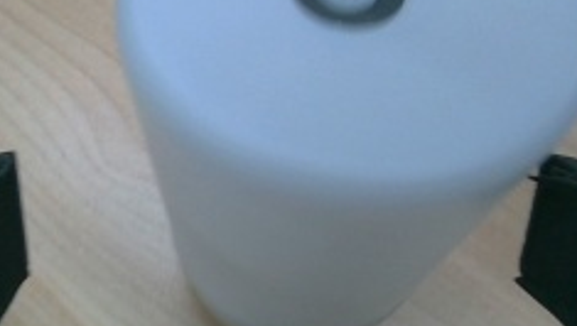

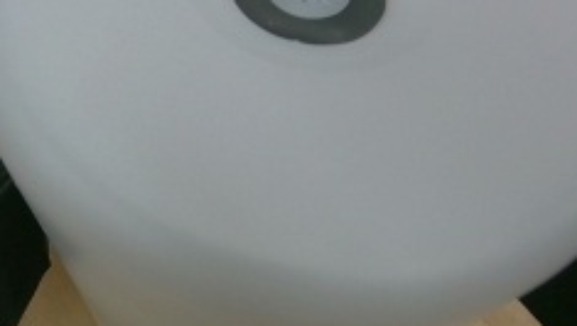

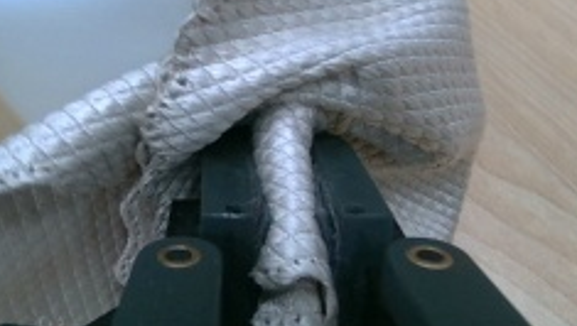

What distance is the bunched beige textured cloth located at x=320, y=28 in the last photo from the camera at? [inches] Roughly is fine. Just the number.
3
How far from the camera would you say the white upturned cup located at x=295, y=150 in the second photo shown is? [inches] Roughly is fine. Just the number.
2
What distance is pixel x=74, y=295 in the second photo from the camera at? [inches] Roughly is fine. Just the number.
6
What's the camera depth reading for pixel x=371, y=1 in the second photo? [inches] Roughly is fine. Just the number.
2
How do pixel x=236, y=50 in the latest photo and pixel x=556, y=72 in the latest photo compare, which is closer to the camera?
pixel x=236, y=50 in the latest photo
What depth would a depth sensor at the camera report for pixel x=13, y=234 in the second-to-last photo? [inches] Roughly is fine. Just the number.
3
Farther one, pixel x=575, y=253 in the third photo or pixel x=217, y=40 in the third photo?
pixel x=575, y=253 in the third photo
